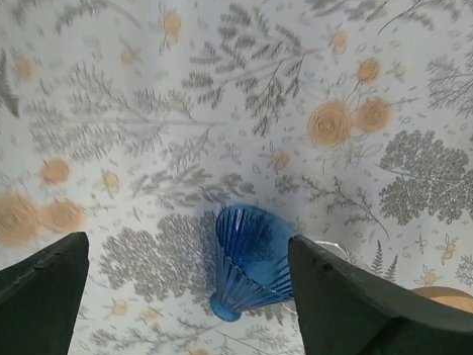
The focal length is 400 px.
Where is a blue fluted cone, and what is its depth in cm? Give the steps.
Location: (240, 224)
Edges: (251, 309), (255, 208)
Apparent size = √((255 − 251)² + (309 − 208)²) = 101 px
Physical size ≈ 8.8 cm
Depth = focal length × physical size ÷ apparent size = 400 × 8.8 ÷ 101 = 34.9 cm
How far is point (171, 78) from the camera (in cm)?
31.2
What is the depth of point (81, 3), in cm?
29.0
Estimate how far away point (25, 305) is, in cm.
9.0
